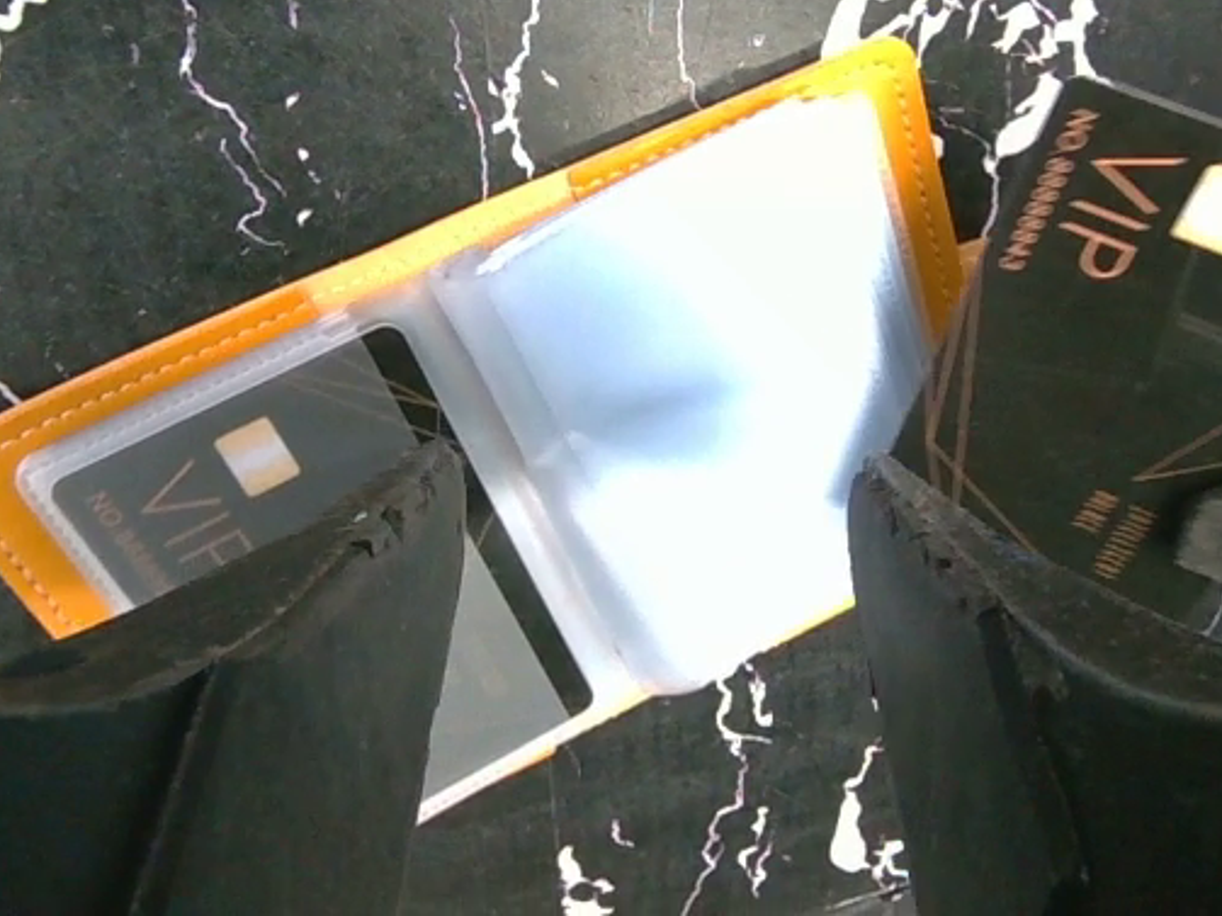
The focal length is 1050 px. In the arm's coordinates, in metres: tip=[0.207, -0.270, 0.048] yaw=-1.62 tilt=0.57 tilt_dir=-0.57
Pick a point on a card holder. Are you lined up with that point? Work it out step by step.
Card holder: pixel (654, 326)
Going straight down, the gripper lands at: (609, 400)
Offset right in the picture ≈ 0.007 m
Offset up in the picture ≈ 0.012 m
Picture right, in the arm's axes = (cos(yaw), sin(yaw)) = (cos(-1.62), sin(-1.62)) = (-0.049, -0.999)
Picture up, in the arm's axes = (-sin(yaw), cos(yaw)) = (0.999, -0.049)
Move = offset right * picture right + offset up * picture up = 0.007 * (-0.049, -0.999) + 0.012 * (0.999, -0.049) = (0.012, -0.008) m
New position = tip + move = (0.207, -0.270) + (0.012, -0.008) = (0.219, -0.278) m
Distance to move = sqrt(0.012^2 + (-0.008)^2) = 0.014 m
Lined up (within 0.02 m)? 0.014 < 0.02, so yes
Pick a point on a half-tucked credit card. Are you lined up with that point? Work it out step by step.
Half-tucked credit card: pixel (1191, 307)
Going straight down, the gripper lands at: (609, 400)
Offset right in the picture ≈ 0.073 m
Offset up in the picture ≈ 0.023 m
Picture right, in the arm's axes = (cos(yaw), sin(yaw)) = (cos(-1.62), sin(-1.62)) = (-0.049, -0.999)
Picture up, in the arm's axes = (-sin(yaw), cos(yaw)) = (0.999, -0.049)
Move = offset right * picture right + offset up * picture up = 0.073 * (-0.049, -0.999) + 0.023 * (0.999, -0.049) = (0.019, -0.074) m
New position = tip + move = (0.207, -0.270) + (0.019, -0.074) = (0.226, -0.344) m
Distance to move = sqrt(0.019^2 + (-0.074)^2) = 0.076 m
Lined up (within 0.02 m)? 0.076 >= 0.02, so no
